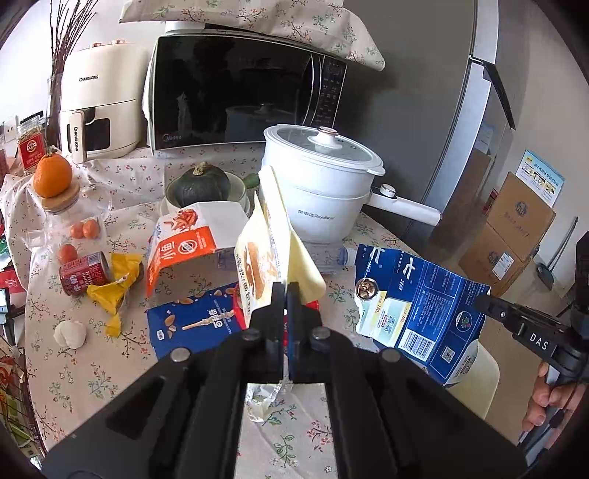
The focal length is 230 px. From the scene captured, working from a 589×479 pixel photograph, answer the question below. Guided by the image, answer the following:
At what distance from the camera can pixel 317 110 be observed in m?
0.50

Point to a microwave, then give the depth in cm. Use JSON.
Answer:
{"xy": [239, 92], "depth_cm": 40.5}

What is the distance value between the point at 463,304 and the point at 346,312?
185 mm

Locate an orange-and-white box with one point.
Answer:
[188,243]

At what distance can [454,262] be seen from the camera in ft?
3.26

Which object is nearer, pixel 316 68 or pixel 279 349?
pixel 279 349

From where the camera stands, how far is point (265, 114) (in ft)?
1.55

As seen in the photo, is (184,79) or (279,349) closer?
(279,349)

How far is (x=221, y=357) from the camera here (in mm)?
66

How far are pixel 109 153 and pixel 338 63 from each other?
595mm

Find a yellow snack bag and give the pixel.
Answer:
(267, 243)

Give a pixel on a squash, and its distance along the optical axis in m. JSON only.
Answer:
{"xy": [203, 186], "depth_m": 0.349}

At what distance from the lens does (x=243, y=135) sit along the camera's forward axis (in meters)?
0.48

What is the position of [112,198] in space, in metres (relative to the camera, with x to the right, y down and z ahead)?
(-0.397, -0.077, 0.407)

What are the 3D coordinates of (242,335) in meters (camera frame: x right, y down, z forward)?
(-0.016, 0.039, 0.079)

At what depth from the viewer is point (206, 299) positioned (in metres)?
0.28

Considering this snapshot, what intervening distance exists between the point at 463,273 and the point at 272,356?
1.32 m

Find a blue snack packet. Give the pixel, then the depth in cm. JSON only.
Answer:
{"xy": [195, 321], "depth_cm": 24.7}

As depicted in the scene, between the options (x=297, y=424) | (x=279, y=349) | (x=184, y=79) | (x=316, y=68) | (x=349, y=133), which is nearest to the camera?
(x=279, y=349)

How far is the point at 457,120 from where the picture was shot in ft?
1.25

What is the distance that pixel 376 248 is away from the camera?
0.860ft

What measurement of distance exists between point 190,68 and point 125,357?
0.48 metres

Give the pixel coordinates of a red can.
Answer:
(85, 275)
